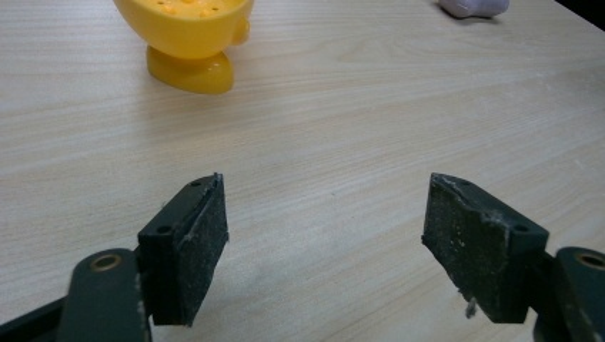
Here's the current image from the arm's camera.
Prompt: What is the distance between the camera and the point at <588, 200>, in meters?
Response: The point at <588, 200> sits about 0.216 meters away.

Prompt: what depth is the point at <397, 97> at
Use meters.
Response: Estimated at 0.230 meters.

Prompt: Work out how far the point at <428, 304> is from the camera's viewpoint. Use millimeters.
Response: 137 millimeters, roughly.

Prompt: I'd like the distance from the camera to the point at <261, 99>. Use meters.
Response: 0.190 meters or so.

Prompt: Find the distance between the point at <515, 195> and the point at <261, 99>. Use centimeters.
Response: About 17.3 centimeters, straight-line.

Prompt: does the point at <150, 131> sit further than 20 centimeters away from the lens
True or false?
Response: False

